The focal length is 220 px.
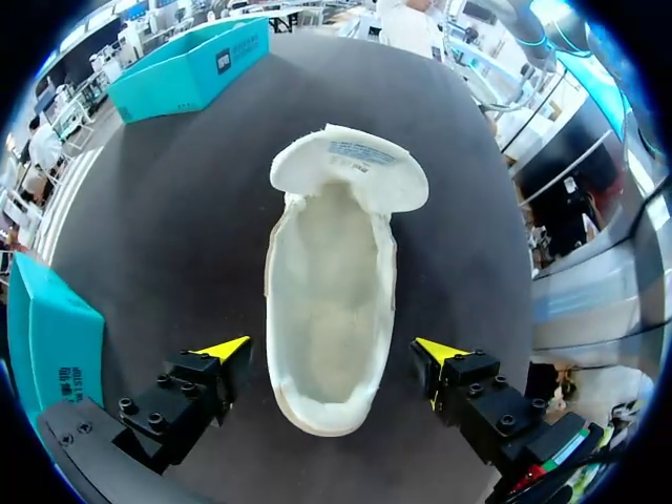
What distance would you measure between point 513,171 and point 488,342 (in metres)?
2.040

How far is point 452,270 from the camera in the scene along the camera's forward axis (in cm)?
25.2

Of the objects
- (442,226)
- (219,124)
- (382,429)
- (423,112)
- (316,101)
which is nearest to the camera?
(382,429)

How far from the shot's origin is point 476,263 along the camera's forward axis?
26.0 centimetres

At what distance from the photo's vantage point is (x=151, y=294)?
20.2 centimetres

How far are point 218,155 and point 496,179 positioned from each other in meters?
0.489

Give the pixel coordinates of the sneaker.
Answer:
(331, 315)

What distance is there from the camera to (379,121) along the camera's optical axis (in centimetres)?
33.2

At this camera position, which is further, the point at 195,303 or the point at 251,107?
the point at 251,107

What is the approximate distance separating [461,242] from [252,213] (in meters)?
0.273

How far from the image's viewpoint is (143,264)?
0.212 meters

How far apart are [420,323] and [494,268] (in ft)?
0.497

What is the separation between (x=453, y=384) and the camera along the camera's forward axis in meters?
0.061

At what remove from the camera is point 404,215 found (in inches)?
10.60

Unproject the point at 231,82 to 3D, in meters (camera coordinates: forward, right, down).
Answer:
(0.349, -0.233, -0.400)

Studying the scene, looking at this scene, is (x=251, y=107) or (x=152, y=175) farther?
(x=251, y=107)

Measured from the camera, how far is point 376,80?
1.296 feet

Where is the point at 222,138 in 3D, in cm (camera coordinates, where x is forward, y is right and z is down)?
(28.7, -17.9, -19.2)
